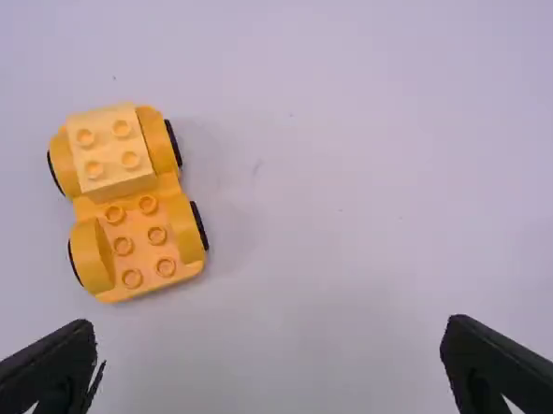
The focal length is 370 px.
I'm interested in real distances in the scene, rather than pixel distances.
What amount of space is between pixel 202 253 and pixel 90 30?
0.163 meters

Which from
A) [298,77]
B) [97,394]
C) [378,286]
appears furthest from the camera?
[298,77]

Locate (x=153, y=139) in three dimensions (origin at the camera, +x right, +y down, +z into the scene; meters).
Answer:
(-0.059, -0.033, 0.176)

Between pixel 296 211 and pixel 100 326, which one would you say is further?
pixel 296 211

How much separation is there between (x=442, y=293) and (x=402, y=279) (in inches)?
0.96

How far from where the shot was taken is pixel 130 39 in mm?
226

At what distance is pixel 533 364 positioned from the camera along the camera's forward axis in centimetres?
6.7

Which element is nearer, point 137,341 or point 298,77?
point 137,341

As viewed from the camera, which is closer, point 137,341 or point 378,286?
point 137,341

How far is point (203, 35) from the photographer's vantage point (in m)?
0.234

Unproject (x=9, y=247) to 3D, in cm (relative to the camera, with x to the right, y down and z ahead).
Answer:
(-13.5, 2.0, 18.2)

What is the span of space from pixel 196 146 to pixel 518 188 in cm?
20.5

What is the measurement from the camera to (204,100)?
0.221 metres

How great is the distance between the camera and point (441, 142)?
0.782ft

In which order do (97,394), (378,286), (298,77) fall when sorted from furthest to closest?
(298,77) > (378,286) > (97,394)

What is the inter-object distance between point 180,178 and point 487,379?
0.169 m

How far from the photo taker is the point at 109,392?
171 mm

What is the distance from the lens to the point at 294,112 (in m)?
0.228

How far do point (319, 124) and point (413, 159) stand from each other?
63mm

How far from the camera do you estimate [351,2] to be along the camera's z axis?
26.1 cm

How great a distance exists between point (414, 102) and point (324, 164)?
0.080 m

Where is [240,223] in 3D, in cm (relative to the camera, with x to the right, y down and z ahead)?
(-2.0, 0.9, 20.3)

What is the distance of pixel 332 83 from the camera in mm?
238
